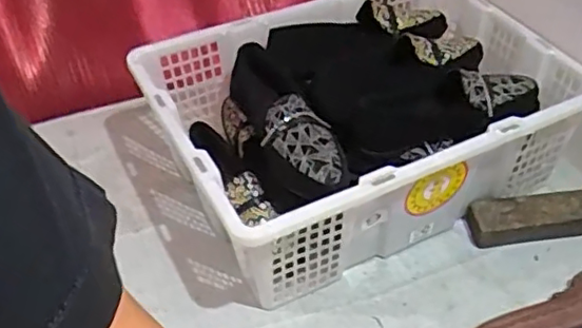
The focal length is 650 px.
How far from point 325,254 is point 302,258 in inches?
1.08

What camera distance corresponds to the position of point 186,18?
1.059 meters

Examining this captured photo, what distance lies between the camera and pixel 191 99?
0.917 m

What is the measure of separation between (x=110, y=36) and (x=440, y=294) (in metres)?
0.628

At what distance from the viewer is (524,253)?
2.495 feet

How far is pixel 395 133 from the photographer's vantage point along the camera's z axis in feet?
2.503

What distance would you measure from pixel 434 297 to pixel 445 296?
0.012m

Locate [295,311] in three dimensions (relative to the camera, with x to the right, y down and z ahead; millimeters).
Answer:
(6, 164, 718)

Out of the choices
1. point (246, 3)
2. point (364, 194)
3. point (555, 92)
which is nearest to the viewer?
point (364, 194)

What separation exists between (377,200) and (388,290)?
5.19 inches

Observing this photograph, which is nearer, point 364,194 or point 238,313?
point 364,194

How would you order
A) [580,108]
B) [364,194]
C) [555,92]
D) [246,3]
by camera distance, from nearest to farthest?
1. [364,194]
2. [580,108]
3. [555,92]
4. [246,3]

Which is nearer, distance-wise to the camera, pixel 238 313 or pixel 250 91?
pixel 238 313

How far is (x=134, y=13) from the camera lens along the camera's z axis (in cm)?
100.3

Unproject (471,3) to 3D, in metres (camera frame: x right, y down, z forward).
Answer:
(0.242, -0.213, 0.869)

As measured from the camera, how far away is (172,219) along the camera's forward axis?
83.5 cm

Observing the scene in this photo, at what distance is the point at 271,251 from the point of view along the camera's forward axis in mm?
653

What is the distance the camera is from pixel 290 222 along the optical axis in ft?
1.979

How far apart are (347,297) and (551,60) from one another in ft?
1.227

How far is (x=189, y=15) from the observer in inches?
41.73

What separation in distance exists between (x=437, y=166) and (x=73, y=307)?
466 mm

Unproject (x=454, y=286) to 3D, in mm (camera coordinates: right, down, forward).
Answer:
(188, 140, 731)
